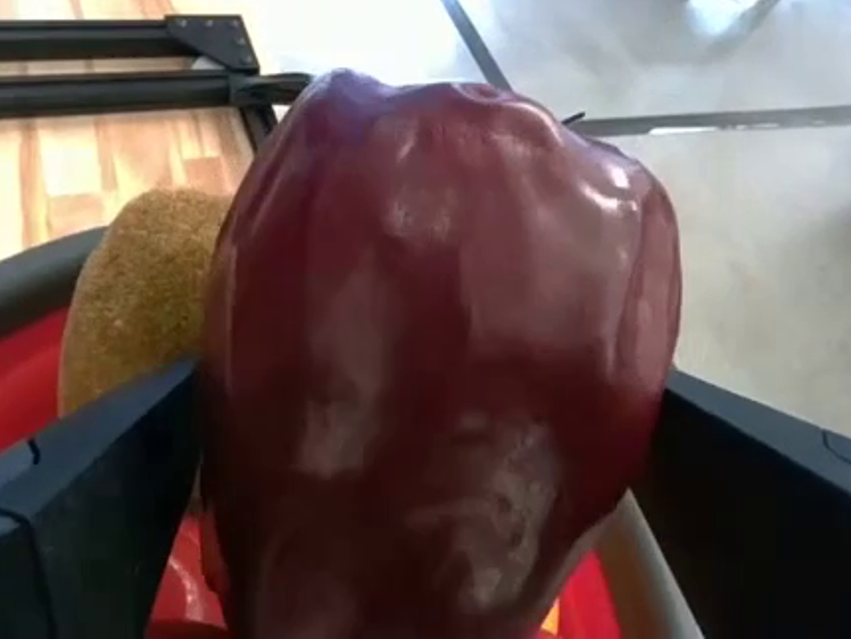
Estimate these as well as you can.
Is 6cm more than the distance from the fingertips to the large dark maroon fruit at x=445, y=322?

yes

